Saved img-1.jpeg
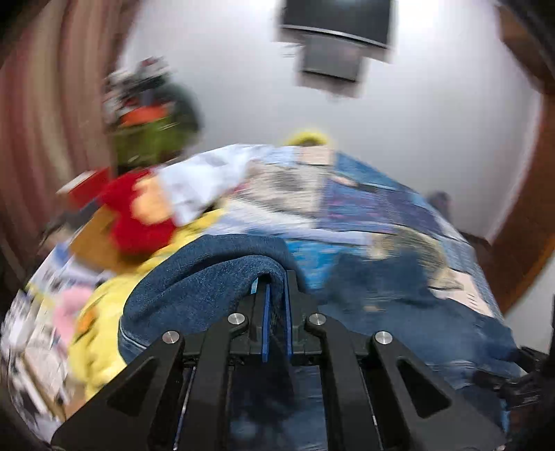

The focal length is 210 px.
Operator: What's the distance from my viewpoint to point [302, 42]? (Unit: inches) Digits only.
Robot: 40.3
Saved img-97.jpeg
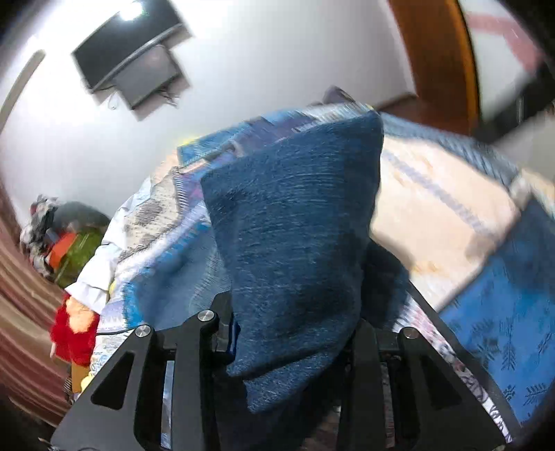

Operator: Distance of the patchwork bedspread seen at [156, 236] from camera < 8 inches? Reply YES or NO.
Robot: NO
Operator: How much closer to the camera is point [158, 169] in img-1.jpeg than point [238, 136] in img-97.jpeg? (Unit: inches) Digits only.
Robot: 4.1
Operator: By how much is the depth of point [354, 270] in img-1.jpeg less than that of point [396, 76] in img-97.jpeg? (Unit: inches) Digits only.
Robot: 42.8
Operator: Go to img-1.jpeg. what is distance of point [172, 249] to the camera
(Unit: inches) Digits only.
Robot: 15.4
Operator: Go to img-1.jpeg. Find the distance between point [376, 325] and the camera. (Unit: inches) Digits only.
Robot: 11.8
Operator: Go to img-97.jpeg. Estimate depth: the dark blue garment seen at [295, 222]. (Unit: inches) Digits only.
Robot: 2.9
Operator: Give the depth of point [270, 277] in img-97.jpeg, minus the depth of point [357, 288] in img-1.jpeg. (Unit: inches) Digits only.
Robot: -11.1
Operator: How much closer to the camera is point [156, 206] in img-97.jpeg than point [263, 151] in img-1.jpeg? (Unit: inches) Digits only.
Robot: 9.0
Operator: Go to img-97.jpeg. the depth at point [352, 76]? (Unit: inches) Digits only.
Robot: 54.1
